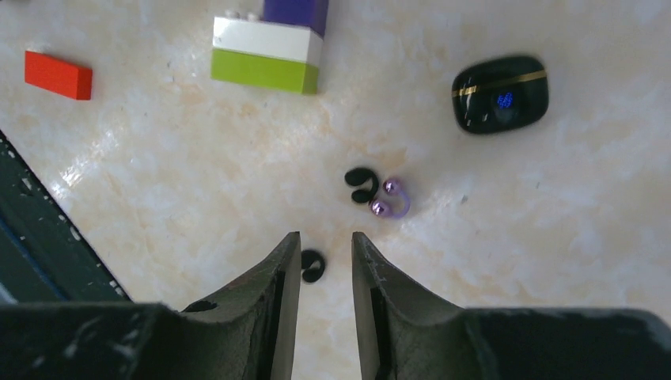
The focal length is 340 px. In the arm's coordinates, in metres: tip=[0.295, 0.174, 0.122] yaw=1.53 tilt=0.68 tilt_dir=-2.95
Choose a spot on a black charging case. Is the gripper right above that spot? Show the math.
Black charging case: pixel (499, 87)
Where the gripper would land: (354, 192)
Error right in the picture ≈ 0.086 m
Error up in the picture ≈ 0.070 m
Picture right, in the arm's axes = (cos(yaw), sin(yaw)) = (cos(1.53), sin(1.53)) = (0.041, 0.999)
Picture up, in the arm's axes = (-sin(yaw), cos(yaw)) = (-0.999, 0.041)
Move = error right × picture right + error up × picture up = 0.086 × (0.041, 0.999) + 0.070 × (-0.999, 0.041) = (-0.066, 0.089) m
Goal = tip + move = (0.295, 0.174) + (-0.066, 0.089) = (0.229, 0.263) m
Length of the move = √((-0.066)² + 0.089²) = 0.111 m
Lined up (within 0.02 m)? 0.111 ≥ 0.02, so no
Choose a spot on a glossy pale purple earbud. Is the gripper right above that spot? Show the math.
Glossy pale purple earbud: pixel (380, 207)
Where the gripper would land: (354, 192)
Error right in the picture ≈ 0.019 m
Error up in the picture ≈ -0.010 m
Picture right, in the arm's axes = (cos(yaw), sin(yaw)) = (cos(1.53), sin(1.53)) = (0.041, 0.999)
Picture up, in the arm's axes = (-sin(yaw), cos(yaw)) = (-0.999, 0.041)
Move = error right × picture right + error up × picture up = 0.019 × (0.041, 0.999) + (-0.010) × (-0.999, 0.041) = (0.011, 0.019) m
Goal = tip + move = (0.295, 0.174) + (0.011, 0.019) = (0.306, 0.193) m
Length of the move = √(0.011² + 0.019²) = 0.022 m
Lined up (within 0.02 m)? 0.022 ≥ 0.02, so no
